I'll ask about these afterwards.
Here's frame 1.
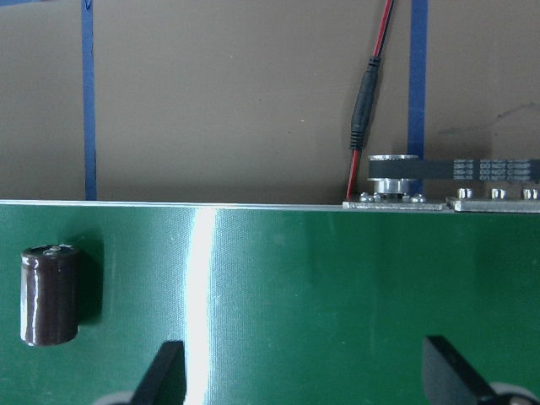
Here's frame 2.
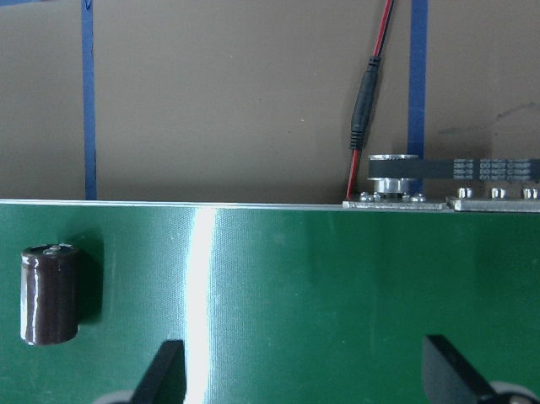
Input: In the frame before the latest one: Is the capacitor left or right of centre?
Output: left
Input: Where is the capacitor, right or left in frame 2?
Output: left
